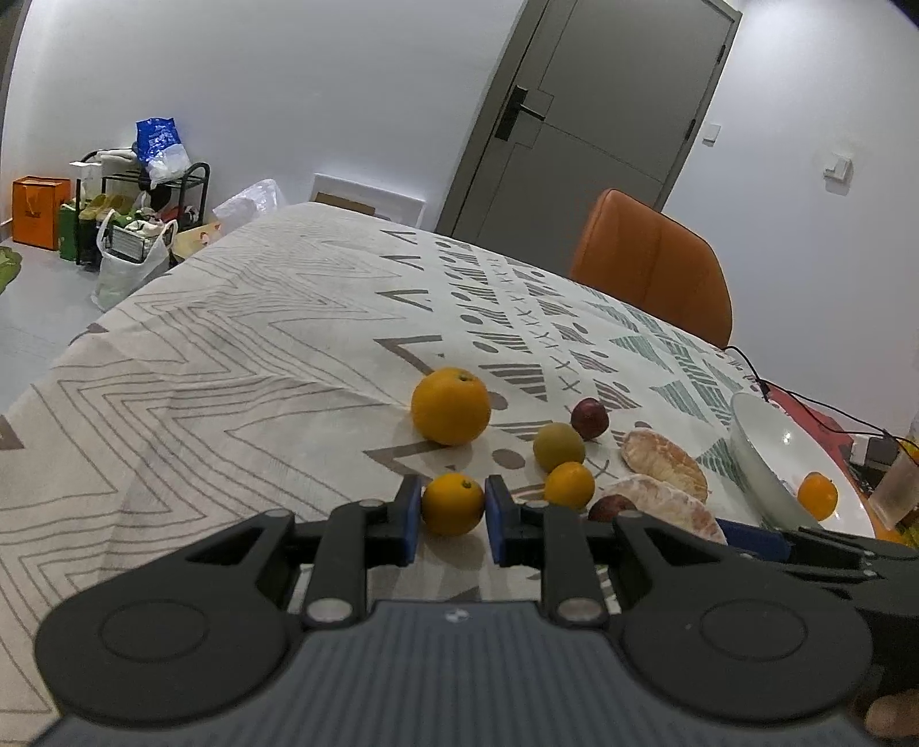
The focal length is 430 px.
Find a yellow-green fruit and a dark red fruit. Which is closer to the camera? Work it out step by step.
Yellow-green fruit: at (556, 445), depth ≈ 20.6 cm
Dark red fruit: at (589, 416), depth ≈ 24.4 cm
Depths: 20.6 < 24.4
Answer: yellow-green fruit
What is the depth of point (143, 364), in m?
0.164
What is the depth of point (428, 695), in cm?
4.3
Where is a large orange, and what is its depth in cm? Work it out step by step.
Location: (451, 411)
Endpoints: (410, 406), (490, 406)
Span in the image = 490 - 410 = 80 px
Real span ≈ 3.7 cm
Distance from the camera = focal length × real span / span in the image = 430 × 3.7 / 80 = 19.9 cm
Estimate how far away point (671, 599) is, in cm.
5.7
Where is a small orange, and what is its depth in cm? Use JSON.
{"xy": [454, 499], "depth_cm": 13.1}
